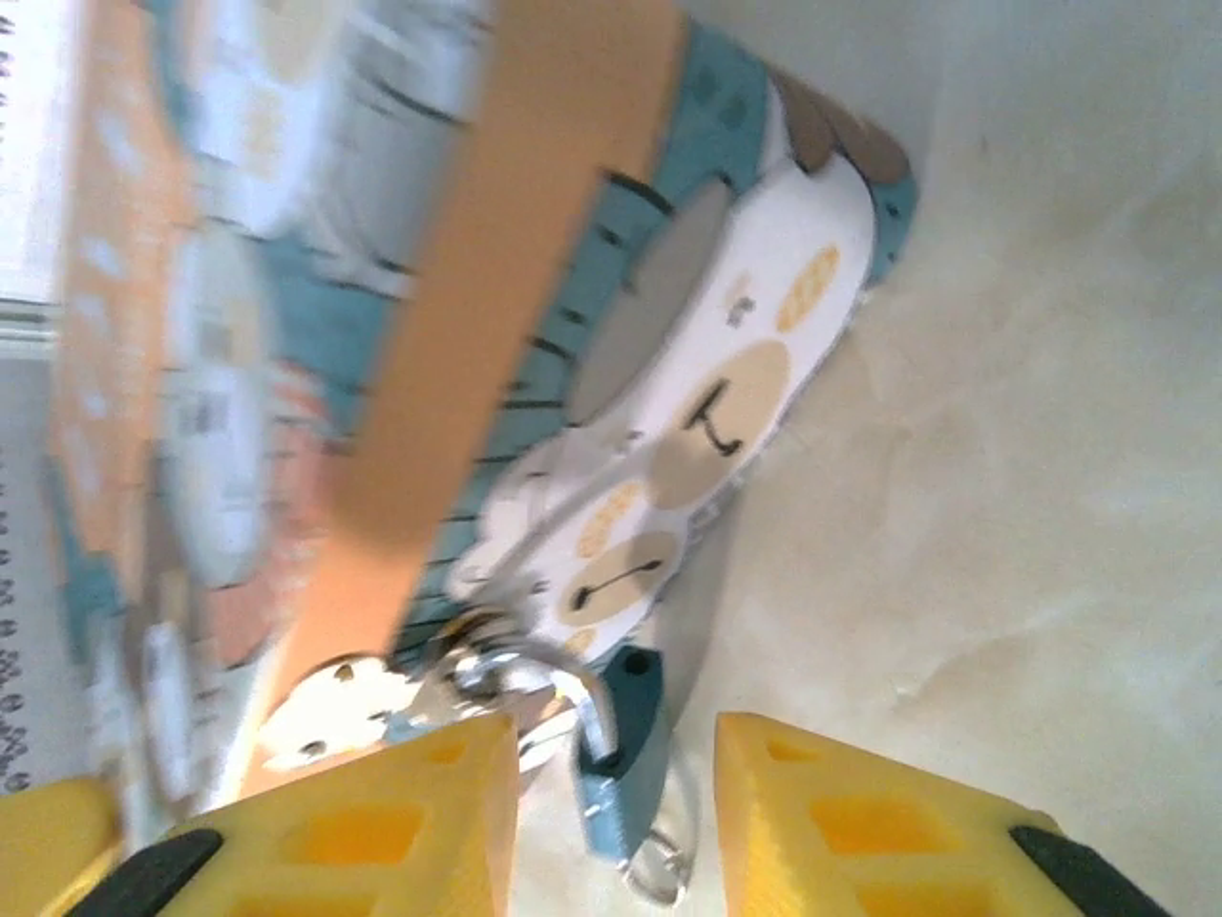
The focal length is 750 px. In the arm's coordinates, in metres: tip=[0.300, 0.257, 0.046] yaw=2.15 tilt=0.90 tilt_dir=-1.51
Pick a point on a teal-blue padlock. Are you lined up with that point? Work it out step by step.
Teal-blue padlock: pixel (627, 765)
Going straight down, the gripper lands at: (788, 682)
Error right in the picture ≈ -0.013 m
Error up in the picture ≈ -0.011 m
Picture right, in the arm's axes = (cos(yaw), sin(yaw)) = (cos(2.15), sin(2.15)) = (-0.547, 0.837)
Picture up, in the arm's axes = (-sin(yaw), cos(yaw)) = (-0.837, -0.547)
Move = error right * picture right + error up * picture up = -0.013 * (-0.547, 0.837) + (-0.011) * (-0.837, -0.547) = (0.016, -0.005) m
Goal = tip + move = (0.300, 0.257) + (0.016, -0.005) = (0.316, 0.252) m
Length of the move = sqrt(0.016^2 + (-0.005)^2) = 0.017 m
Lined up (within 0.02 m)? 0.017 < 0.02, so yes
